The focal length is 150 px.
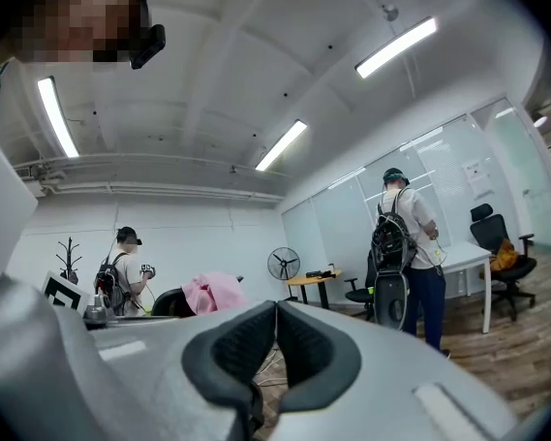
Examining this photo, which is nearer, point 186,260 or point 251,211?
point 186,260

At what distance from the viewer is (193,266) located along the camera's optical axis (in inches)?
114.30

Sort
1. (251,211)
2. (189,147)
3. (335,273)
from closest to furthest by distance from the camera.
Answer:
(335,273)
(189,147)
(251,211)

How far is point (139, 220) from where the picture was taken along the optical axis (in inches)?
99.77

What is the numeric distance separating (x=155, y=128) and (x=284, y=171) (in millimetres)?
3514

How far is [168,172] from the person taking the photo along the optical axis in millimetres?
3127

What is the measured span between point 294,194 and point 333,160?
140.7cm

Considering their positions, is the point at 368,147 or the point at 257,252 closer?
the point at 368,147

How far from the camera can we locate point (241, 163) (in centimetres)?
413.6

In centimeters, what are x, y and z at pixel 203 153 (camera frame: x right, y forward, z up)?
(-185.0, 340.9, 175.5)

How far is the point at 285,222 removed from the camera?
14.459 ft

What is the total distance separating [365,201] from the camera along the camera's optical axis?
2.52 m

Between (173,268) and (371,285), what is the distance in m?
3.88

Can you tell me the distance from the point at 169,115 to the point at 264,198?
2.97 metres

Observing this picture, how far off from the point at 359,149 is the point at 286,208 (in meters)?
2.51

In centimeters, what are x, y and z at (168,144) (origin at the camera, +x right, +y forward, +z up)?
(-248.2, 278.2, 180.5)

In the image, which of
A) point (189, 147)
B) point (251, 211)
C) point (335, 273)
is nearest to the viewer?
point (335, 273)

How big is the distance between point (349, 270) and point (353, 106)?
355.6 cm

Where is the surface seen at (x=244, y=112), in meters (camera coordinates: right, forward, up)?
(-0.632, 2.620, 2.225)

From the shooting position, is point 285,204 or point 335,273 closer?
point 335,273

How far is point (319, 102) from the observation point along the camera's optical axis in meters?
2.50

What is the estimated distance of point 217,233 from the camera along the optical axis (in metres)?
3.48

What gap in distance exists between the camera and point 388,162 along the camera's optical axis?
7.062 feet
